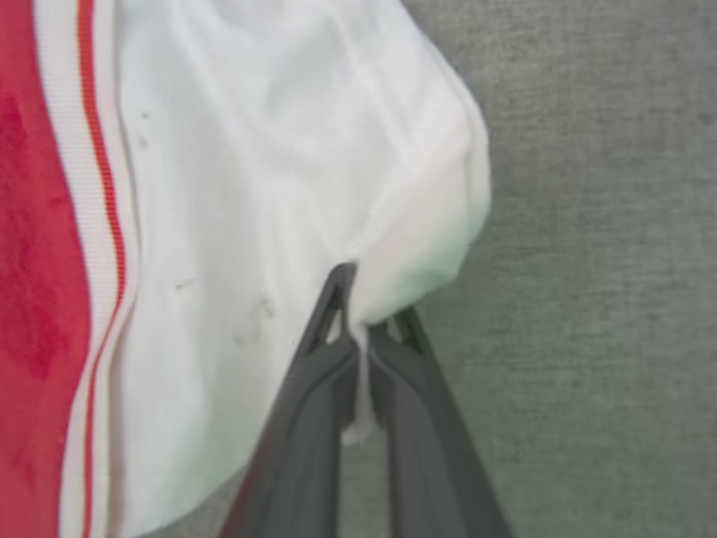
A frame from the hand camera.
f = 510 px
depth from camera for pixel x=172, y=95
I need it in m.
0.107 metres
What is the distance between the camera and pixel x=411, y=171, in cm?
10.6 centimetres
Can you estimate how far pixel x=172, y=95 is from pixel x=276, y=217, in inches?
1.4 inches
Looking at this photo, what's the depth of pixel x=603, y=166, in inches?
4.5 inches
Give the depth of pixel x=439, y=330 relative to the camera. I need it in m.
0.120 metres
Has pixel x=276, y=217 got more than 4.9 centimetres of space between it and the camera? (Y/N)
Y
